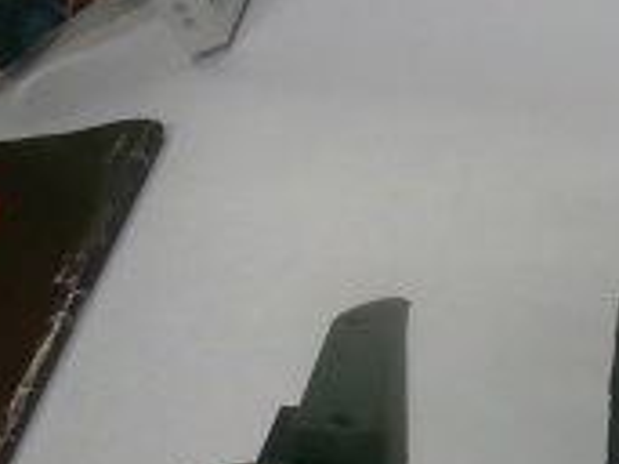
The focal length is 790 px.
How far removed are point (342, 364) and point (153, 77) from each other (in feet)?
0.798

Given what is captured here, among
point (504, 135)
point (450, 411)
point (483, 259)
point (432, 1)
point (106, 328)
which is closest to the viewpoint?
point (450, 411)

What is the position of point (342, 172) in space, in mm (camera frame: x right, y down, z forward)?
(10, -17, 235)

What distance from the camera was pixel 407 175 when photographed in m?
0.222

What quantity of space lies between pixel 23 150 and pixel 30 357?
0.099 m

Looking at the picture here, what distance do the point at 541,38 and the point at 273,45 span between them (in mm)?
99

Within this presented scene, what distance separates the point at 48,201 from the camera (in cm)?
28.4

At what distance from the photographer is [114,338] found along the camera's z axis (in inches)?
9.27

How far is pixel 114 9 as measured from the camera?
0.359 m

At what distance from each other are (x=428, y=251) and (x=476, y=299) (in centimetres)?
2.1

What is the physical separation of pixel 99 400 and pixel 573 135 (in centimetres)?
14.6

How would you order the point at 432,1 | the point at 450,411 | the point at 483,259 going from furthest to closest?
the point at 432,1 → the point at 483,259 → the point at 450,411

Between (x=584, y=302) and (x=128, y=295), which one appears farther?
(x=128, y=295)

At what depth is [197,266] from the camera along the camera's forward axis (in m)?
0.238

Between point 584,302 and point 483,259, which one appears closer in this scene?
point 584,302

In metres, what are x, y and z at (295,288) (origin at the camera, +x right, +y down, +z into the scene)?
(-0.003, 0.015, 0.215)

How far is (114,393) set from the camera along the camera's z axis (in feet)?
0.729

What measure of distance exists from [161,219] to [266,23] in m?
0.088

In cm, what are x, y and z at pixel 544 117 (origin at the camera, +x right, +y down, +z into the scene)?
(6.5, -3.1, 21.2)

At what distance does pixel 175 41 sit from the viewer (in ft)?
1.054

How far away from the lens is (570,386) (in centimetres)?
16.2

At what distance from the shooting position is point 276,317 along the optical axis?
21.2 centimetres

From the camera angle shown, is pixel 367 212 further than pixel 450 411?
Yes
